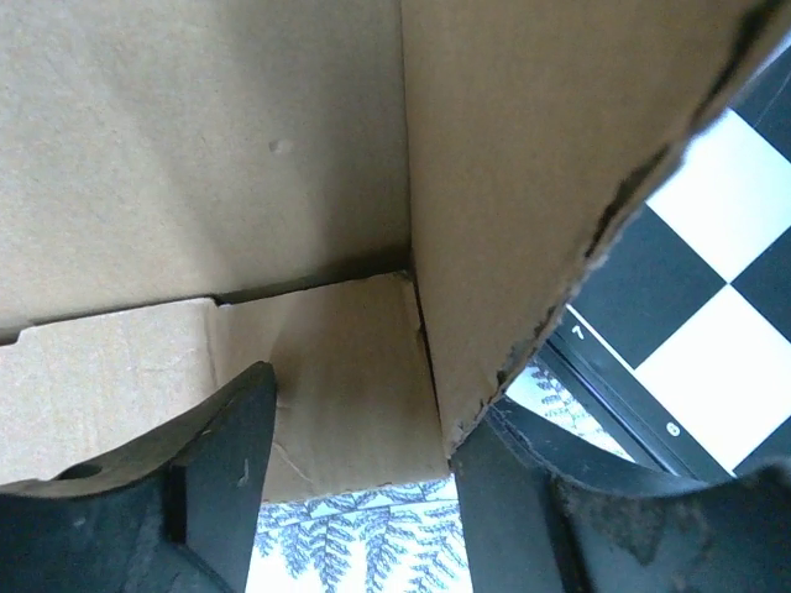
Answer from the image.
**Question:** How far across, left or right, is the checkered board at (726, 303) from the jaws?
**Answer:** right 9.9 cm

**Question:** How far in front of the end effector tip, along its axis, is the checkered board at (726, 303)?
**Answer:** about 1.0 cm

